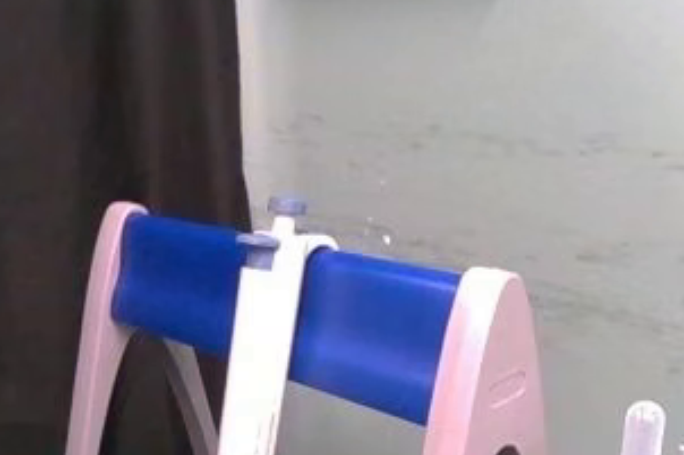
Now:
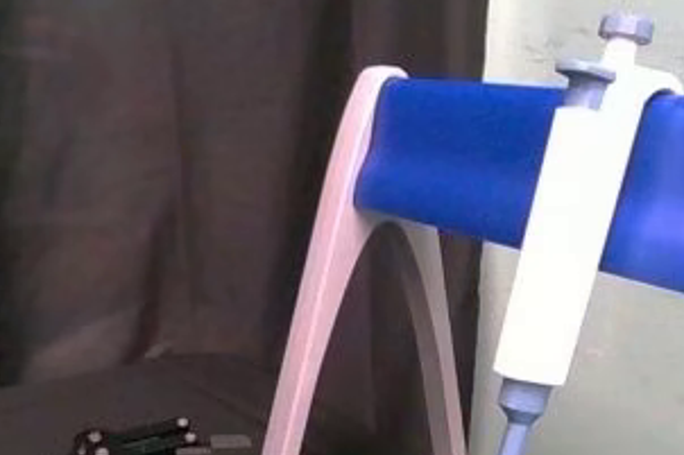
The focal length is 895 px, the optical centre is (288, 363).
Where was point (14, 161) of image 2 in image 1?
out of view
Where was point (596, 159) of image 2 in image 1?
[274, 304]
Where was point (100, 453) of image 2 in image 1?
out of view
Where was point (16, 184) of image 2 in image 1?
out of view
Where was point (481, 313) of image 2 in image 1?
hidden
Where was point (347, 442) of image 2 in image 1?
out of view
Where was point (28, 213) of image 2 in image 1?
out of view
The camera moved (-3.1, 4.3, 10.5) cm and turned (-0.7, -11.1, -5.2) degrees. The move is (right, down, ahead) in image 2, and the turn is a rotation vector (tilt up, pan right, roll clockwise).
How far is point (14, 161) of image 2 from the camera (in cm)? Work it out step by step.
Match in image 1: out of view, so can't triangulate
Estimated depth ≈ 70.6 cm
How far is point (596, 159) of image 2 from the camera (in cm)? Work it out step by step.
Match in image 1: (274, 304)
Lens distortion: small
With the camera's turn undone = (274, 304) rotated by (0.7, 11.1, 5.2) degrees = (455, 299)
Shift in x = 455 − 596 = -141 px
Pixels from centre = 455 − 288 = 167 px
Depth = (focal length × move right − pixels from centre × move ahead) / shift = (895 × (-3.1) − 167 × 10.5) / (-141) = (-2774.5 − 1753.5) / (-141) = -4528 / (-141) = 32.1 cm
